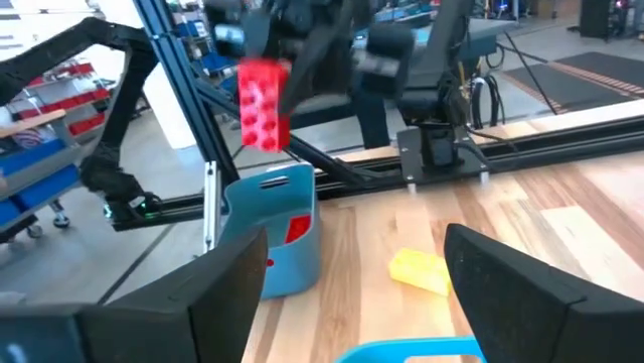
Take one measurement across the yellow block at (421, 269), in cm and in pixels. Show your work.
Real size ≈ 3.6 cm
Endpoints: (416, 286), (427, 253)
Size in pixels = √((427 - 416)² + (286 - 253)²) = 35 px
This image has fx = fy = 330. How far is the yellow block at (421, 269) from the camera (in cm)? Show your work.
Depth = focal length × real size / size in pixels = 330 × 3.6 / 35 = 33.9 cm
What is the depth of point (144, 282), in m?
2.004
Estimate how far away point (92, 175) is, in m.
0.587
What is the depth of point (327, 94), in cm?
27.6
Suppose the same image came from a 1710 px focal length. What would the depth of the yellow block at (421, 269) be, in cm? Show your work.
Depth = focal length × real size / size in pixels = 1710 × 3.6 / 35 = 175.9 cm
